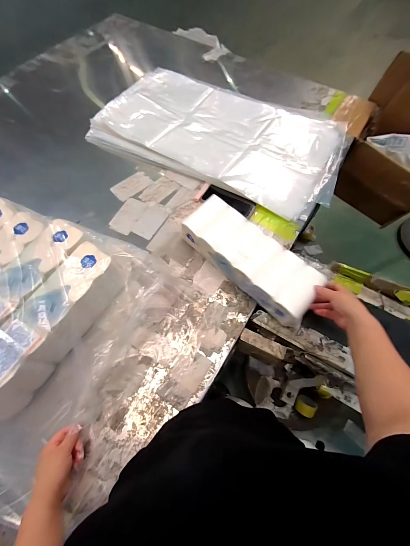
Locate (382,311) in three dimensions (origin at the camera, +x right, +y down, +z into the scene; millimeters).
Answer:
(447, 97, 649)

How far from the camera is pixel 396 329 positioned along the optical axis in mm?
629

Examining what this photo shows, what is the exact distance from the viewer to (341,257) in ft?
5.043

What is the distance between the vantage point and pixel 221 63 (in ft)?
3.873

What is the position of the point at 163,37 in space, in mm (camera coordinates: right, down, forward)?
(-190, -1069, 1169)

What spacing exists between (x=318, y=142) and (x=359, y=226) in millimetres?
753

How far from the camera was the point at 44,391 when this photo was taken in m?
0.569

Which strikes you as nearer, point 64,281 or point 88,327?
point 64,281

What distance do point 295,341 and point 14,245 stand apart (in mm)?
690

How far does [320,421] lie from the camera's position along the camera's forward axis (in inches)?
48.05

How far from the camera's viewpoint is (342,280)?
70.9 cm

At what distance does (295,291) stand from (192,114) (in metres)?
0.770

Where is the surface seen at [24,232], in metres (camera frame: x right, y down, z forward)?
(-0.428, -0.097, 0.611)

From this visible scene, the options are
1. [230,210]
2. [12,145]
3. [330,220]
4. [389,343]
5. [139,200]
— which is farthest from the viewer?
[330,220]

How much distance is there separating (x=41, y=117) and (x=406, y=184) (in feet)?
4.474

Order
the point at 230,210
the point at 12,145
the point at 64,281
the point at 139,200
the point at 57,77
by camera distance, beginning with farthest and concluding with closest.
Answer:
the point at 57,77 > the point at 12,145 > the point at 139,200 > the point at 230,210 > the point at 64,281

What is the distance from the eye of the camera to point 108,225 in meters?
0.770

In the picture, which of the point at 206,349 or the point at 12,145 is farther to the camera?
the point at 12,145

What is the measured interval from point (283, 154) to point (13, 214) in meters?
0.820

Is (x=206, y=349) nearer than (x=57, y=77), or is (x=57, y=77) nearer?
(x=206, y=349)

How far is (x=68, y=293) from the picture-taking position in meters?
0.545

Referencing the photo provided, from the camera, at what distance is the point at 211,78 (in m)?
1.134

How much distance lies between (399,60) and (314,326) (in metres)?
0.978
